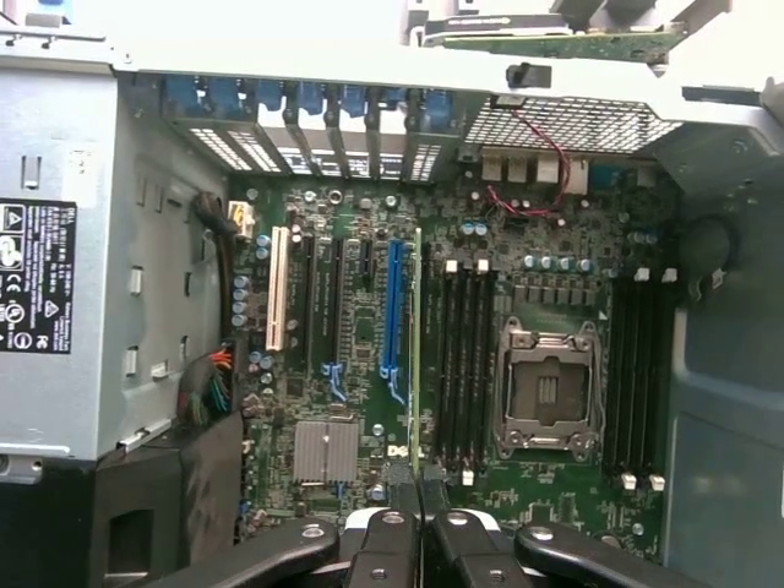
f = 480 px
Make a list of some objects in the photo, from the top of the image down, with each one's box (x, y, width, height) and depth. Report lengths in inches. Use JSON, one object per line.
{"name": "metal computer case", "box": [0, 31, 784, 555], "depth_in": 8.0}
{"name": "red wire", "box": [488, 111, 83, 105], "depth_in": 12.6}
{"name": "green motherboard", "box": [232, 162, 447, 398], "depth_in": 13.8}

